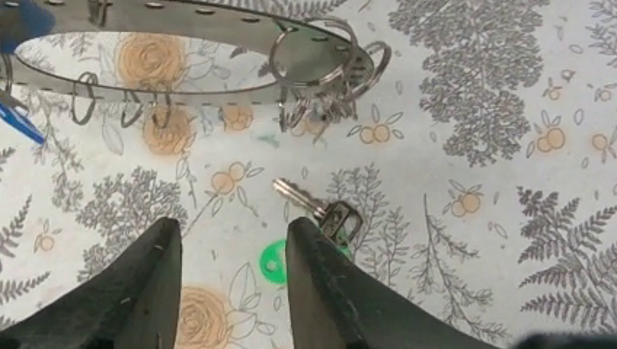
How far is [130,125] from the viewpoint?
34.3 centimetres

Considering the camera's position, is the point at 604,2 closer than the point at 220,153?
No

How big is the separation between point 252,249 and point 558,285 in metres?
0.165

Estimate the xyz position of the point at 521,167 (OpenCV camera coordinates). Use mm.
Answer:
(115, -4, 360)

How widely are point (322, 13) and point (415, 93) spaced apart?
6.9 centimetres

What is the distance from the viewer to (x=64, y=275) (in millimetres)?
332

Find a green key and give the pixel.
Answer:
[280,261]

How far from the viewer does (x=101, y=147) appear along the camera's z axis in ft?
1.116

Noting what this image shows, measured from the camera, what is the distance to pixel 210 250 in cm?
34.1

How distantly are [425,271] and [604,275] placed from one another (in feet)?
0.315

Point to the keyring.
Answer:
[195,31]

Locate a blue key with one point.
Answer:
(6,111)

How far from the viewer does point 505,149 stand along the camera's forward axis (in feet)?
1.182

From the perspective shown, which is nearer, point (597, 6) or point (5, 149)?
point (5, 149)

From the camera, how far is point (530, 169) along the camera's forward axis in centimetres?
36.1

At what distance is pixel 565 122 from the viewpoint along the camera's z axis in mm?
365

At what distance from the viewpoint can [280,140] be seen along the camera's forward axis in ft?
1.148

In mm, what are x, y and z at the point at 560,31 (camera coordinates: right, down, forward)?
(141, -81, 370)

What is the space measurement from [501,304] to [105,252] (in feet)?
0.706
